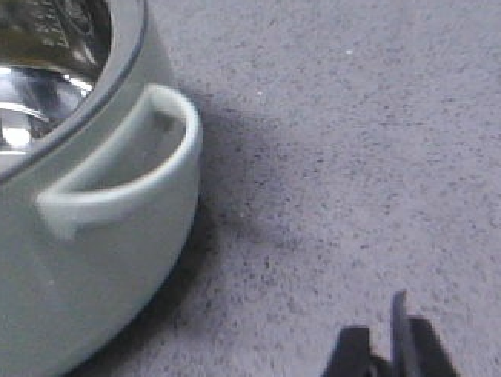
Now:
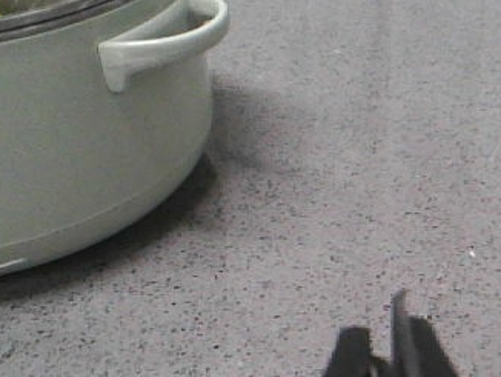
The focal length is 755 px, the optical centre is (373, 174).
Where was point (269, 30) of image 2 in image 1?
[274, 16]
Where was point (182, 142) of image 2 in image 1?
[158, 249]
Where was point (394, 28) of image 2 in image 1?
[417, 12]
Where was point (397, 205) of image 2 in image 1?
[411, 295]
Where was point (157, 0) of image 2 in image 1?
[110, 122]
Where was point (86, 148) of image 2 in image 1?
[37, 303]
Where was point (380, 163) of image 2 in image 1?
[394, 229]
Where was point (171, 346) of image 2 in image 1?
out of view
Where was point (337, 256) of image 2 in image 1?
hidden
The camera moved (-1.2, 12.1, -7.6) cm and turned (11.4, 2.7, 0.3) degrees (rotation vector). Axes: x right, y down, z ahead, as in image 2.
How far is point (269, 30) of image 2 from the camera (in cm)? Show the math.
Same point in image 1: (274, 16)
Lens distortion: small
With the camera's turn undone = (274, 16) rotated by (-11.4, -2.7, -0.3) degrees = (240, 169)
Parallax in y = 169 − 30 = 139 px
Pixels from centre = 169 − 174 = -5 px
Depth = (focal length × move down − pixels from centre × move ahead) ÷ parallax = (755 × 12.1 − (-5) × (-7.6)) ÷ 139 = (9135.5 − 38) ÷ 139 = 9097.5 ÷ 139 = 65.4 cm
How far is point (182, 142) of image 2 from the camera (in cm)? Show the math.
Same point in image 1: (158, 249)
Lens distortion: small
With the camera's turn undone = (158, 249) rotated by (-11.4, -2.7, -0.3) degrees = (110, 410)
Parallax in y = 410 − 142 = 268 px
Pixels from centre = 410 − 174 = 236 px
Depth = (focal length × move down − pixels from centre × move ahead) ÷ parallax = (755 × 12.1 − 236 × (-7.6)) ÷ 268 = (9135.5 − (-1793.6)) ÷ 268 = 10929.1 ÷ 268 = 40.8 cm
